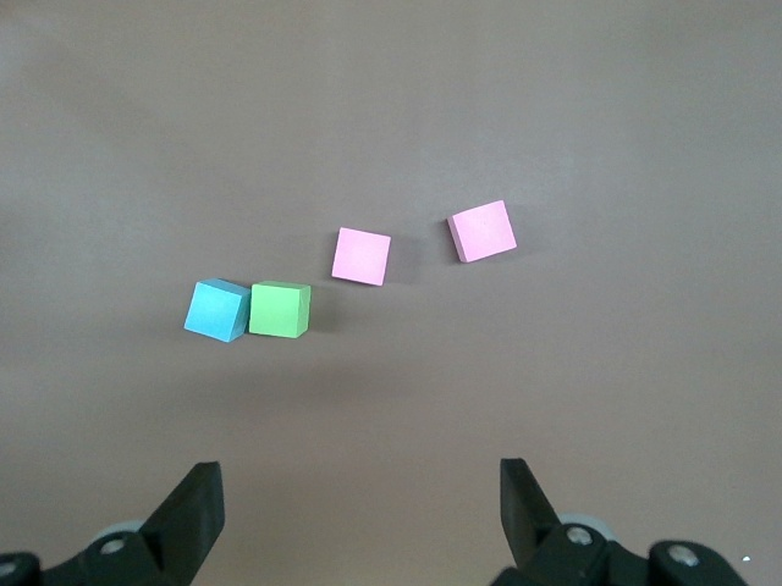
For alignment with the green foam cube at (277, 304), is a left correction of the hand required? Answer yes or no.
Yes

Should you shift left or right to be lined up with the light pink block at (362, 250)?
Left

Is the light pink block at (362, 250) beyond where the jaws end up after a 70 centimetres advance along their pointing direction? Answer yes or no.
No

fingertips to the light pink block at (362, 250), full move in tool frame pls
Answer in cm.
2.3 centimetres to the left, 6.5 centimetres up, 41.3 centimetres forward

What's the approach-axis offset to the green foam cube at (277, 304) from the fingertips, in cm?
40.9 centimetres

